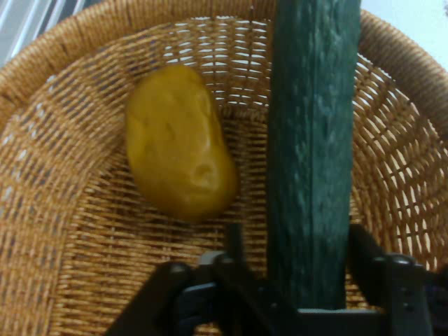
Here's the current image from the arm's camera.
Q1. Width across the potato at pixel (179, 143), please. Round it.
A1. 0.06 metres

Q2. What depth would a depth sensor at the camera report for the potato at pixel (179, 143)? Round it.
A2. 0.23 metres

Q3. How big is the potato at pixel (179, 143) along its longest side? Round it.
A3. 0.09 metres

